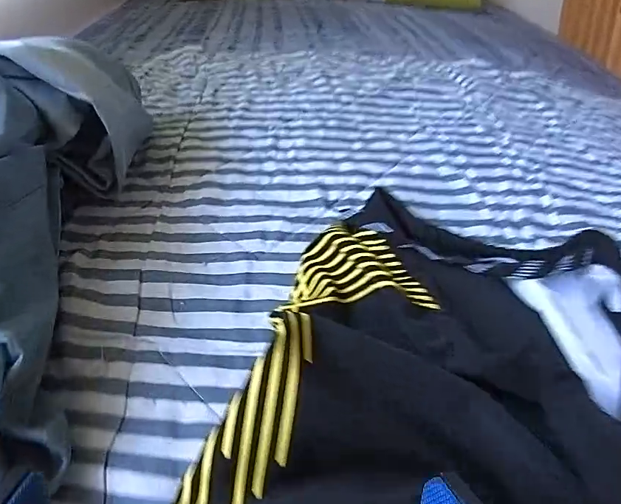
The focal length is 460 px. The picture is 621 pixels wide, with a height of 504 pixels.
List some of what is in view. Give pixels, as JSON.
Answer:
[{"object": "blue-striped bed", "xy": [307, 114]}]

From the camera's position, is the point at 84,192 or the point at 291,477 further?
the point at 84,192

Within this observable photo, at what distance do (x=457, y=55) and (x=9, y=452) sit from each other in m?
0.773

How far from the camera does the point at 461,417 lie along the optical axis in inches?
6.71

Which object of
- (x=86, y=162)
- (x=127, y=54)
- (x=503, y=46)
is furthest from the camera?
(x=503, y=46)

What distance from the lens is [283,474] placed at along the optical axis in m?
0.148

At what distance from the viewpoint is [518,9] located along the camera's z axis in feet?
5.138

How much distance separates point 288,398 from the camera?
0.161m

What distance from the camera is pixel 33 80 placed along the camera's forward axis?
0.851 feet

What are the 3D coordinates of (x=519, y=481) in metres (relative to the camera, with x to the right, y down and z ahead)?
(0.089, 0.087, 0.151)

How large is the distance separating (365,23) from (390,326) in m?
0.801

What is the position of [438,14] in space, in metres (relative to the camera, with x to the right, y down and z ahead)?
(0.369, -0.661, 1.086)

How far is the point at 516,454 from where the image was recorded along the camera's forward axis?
0.522 feet

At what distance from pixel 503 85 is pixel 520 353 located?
0.482 meters

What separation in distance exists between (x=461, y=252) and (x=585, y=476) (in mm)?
143

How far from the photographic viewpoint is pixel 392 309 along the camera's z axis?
220 millimetres

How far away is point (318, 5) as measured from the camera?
1.025m

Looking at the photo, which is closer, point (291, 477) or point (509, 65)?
point (291, 477)
